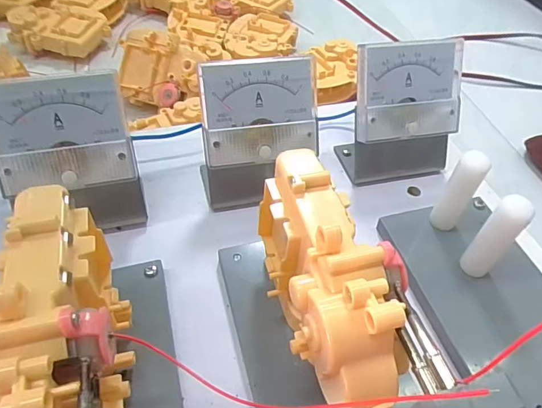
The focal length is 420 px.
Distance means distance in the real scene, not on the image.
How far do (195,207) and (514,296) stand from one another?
0.179 m

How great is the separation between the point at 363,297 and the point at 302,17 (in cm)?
50.7

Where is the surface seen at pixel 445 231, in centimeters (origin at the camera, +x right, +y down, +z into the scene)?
(9.9, 1.6, 24.3)

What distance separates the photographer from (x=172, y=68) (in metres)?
0.399

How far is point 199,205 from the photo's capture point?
10.02 inches

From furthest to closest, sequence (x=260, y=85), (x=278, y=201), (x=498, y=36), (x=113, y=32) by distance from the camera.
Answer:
(x=498, y=36), (x=113, y=32), (x=260, y=85), (x=278, y=201)

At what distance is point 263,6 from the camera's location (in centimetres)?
51.3

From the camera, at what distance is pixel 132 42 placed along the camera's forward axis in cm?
39.7

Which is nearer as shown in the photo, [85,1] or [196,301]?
[196,301]

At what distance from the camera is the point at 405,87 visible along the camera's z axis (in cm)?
25.4

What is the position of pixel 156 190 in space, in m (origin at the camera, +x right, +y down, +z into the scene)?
(-0.071, -0.008, 0.262)

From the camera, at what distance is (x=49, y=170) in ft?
0.705

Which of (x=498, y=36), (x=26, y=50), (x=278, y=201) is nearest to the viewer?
(x=278, y=201)

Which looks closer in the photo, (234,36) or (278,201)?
(278,201)

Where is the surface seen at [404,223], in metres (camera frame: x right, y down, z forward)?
(0.077, 0.011, 0.246)

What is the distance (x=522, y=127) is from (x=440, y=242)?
27.6cm

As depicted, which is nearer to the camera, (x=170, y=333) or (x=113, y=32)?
(x=170, y=333)

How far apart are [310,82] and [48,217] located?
153mm

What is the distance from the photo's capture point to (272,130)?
0.239 m

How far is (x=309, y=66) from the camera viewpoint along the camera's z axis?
0.768ft

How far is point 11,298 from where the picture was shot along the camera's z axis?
0.120m

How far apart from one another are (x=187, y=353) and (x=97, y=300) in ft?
0.201

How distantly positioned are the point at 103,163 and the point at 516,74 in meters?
0.522
